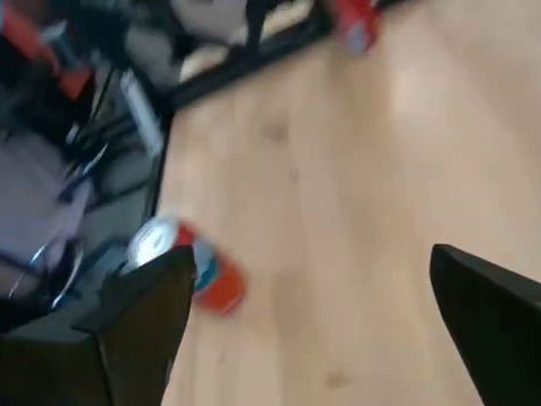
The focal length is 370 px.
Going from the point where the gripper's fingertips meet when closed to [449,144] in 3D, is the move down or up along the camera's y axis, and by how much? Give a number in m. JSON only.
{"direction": "up", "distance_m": 0.082}

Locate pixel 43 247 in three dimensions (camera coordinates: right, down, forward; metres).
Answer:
(-1.257, 0.246, 2.060)

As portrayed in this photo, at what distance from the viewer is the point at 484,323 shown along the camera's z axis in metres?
0.083

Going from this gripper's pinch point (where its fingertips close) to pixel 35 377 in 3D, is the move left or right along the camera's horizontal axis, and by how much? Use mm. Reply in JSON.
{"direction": "left", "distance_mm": 43}

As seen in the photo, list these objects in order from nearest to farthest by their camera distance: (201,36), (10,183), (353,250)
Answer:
(353,250) < (201,36) < (10,183)

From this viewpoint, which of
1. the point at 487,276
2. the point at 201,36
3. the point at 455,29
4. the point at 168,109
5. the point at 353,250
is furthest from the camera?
the point at 168,109

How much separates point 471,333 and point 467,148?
1.124ft

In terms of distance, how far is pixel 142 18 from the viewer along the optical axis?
600 millimetres

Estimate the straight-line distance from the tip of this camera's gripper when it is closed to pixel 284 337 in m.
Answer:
0.273

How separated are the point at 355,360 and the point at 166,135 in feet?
1.760

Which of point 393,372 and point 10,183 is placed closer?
point 393,372

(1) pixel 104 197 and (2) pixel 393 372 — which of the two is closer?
(2) pixel 393 372

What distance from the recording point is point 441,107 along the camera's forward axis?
1.392ft

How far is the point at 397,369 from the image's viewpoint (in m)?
0.295

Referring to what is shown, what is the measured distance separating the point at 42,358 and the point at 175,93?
74.8 centimetres

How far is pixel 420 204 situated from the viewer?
1.206ft

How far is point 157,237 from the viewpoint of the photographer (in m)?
0.336

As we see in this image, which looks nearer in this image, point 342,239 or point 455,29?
point 342,239

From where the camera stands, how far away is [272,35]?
2.221 ft

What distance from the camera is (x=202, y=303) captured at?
372 millimetres

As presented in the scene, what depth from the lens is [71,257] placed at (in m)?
1.878

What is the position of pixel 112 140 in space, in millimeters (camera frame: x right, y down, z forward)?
(-335, -133, 786)

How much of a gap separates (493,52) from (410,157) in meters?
0.176

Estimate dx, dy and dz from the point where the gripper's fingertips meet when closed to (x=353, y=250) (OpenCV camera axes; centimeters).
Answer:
(7.1, 3.1, 26.6)

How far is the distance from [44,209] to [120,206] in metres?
0.524

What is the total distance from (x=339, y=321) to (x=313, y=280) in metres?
0.053

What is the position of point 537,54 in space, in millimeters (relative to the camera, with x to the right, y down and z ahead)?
(303, -168, 402)
